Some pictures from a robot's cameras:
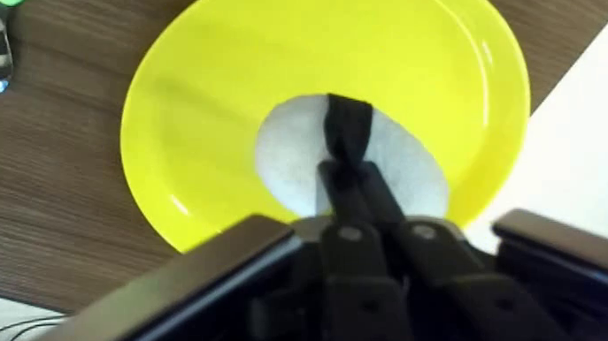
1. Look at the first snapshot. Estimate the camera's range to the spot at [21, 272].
34.5 centimeters
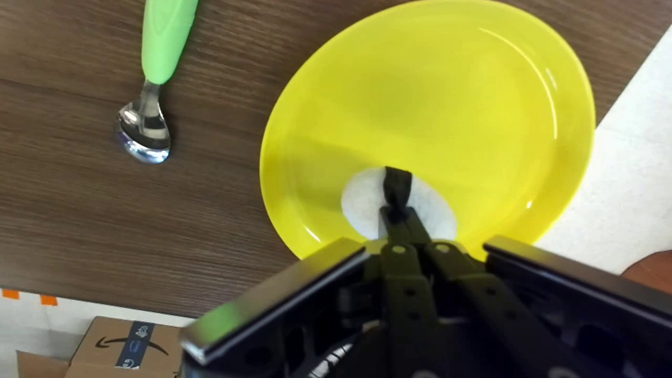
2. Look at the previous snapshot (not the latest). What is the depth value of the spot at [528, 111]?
30.0 centimeters
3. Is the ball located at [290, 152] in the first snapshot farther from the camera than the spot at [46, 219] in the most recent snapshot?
no
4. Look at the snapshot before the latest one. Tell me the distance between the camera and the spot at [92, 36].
27.1 centimeters
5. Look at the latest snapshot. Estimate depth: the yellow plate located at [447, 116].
21.7 centimeters
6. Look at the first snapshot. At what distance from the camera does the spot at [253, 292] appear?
11.0 centimeters
